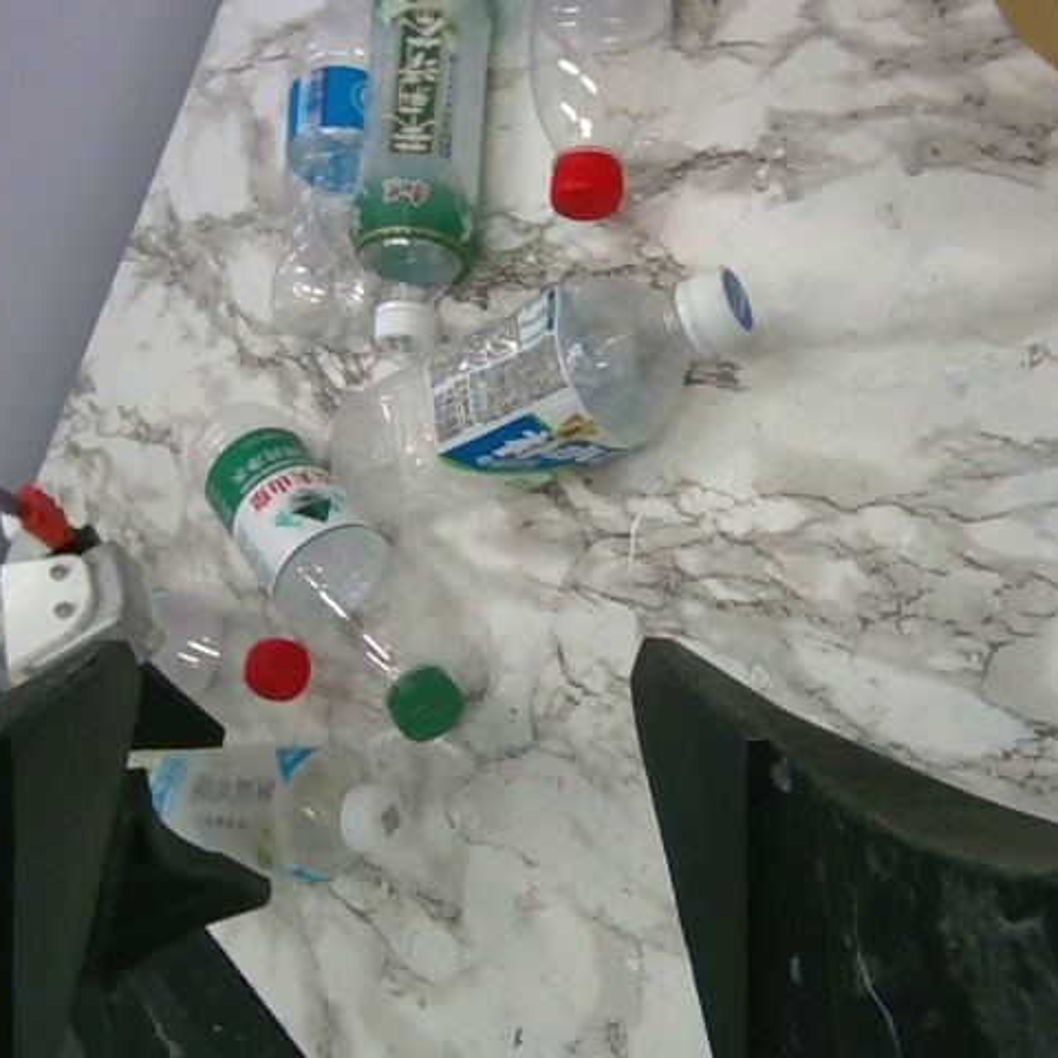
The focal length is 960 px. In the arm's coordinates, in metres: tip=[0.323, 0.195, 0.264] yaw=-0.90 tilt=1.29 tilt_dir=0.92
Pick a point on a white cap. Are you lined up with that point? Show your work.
White cap: pixel (710, 298)
Spot straight below the gripper: (874, 757)
Error right in the image ≈ -0.017 m
Error up in the image ≈ 0.163 m
Image right, in the arm's axes = (cos(yaw), sin(yaw)) = (cos(-0.90), sin(-0.90)) = (0.622, -0.783)
Image up, in the arm's axes = (-sin(yaw), cos(yaw)) = (0.783, 0.622)
Move = error right × image right + error up × image up = -0.017 × (0.622, -0.783) + 0.163 × (0.783, 0.622) = (0.117, 0.115) m
Goal = tip + move = (0.323, 0.195) + (0.117, 0.115) = (0.440, 0.310) m
Distance to move = √(0.117² + 0.115²) = 0.164 m
Lined up (within 0.02 m)? 0.164 ≥ 0.02, so no
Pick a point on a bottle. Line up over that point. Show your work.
Bottle: pixel (543, 395)
Spot straight below the gripper: (874, 757)
Error right in the image ≈ -0.083 m
Error up in the image ≈ 0.140 m
Image right, in the arm's axes = (cos(yaw), sin(yaw)) = (cos(-0.90), sin(-0.90)) = (0.622, -0.783)
Image up, in the arm's axes = (-sin(yaw), cos(yaw)) = (0.783, 0.622)
Move = error right × image right + error up × image up = -0.083 × (0.622, -0.783) + 0.140 × (0.783, 0.622) = (0.058, 0.152) m
Goal = tip + move = (0.323, 0.195) + (0.058, 0.152) = (0.381, 0.347) m
Distance to move = √(0.058² + 0.152²) = 0.163 m
Lined up before moving (within 0.02 m)? 0.163 ≥ 0.02, so no
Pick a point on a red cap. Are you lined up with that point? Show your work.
Red cap: pixel (589, 170)
Spot straight below the gripper: (874, 757)
Error right in the image ≈ -0.064 m
Error up in the image ≈ 0.246 m
Image right, in the arm's axes = (cos(yaw), sin(yaw)) = (cos(-0.90), sin(-0.90)) = (0.622, -0.783)
Image up, in the arm's axes = (-sin(yaw), cos(yaw)) = (0.783, 0.622)
Move = error right × image right + error up × image up = -0.064 × (0.622, -0.783) + 0.246 × (0.783, 0.622) = (0.153, 0.203) m
Goal = tip + move = (0.323, 0.195) + (0.153, 0.203) = (0.476, 0.398) m
Distance to move = √(0.153² + 0.203²) = 0.254 m
Lined up (within 0.02 m)? 0.254 ≥ 0.02, so no
